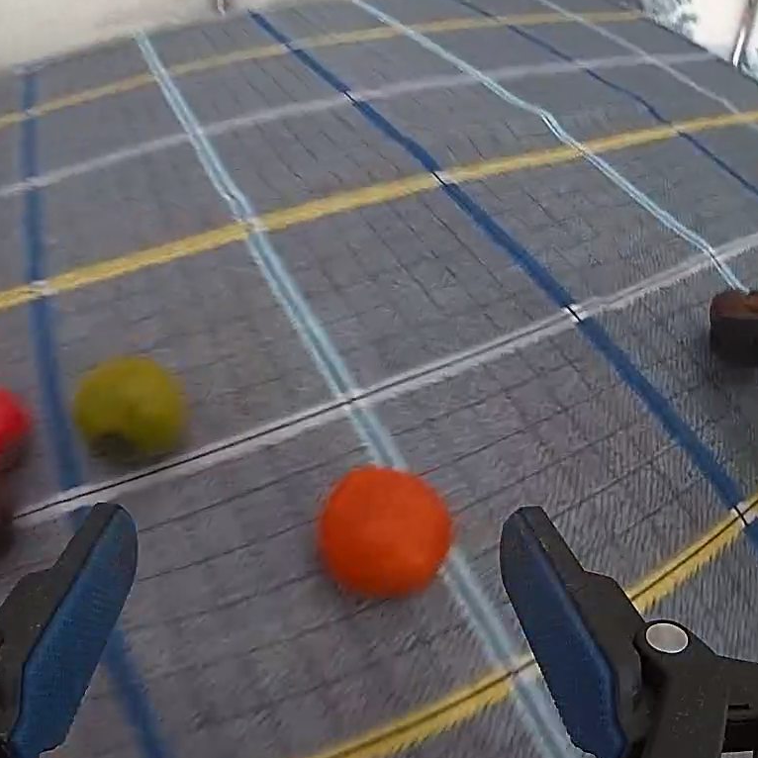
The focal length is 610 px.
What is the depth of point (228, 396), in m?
0.221
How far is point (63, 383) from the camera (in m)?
0.227
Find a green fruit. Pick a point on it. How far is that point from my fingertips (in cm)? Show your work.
Where the fingertips would meet: pixel (313, 508), depth ≈ 13.1 cm
Green fruit: pixel (128, 406), depth ≈ 18.5 cm
Ahead = object depth - fingertip depth = 18.5 - 13.1 = 5.4 cm
Right of the fingertips ≈ -5.8 cm
Down from the fingertips ≈ -1.7 cm
Total distance = √(ahead² + right² + down²) = √(5.4² + (-5.8)² + (-1.7)²) = 8.1 cm
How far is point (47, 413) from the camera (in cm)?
21.7
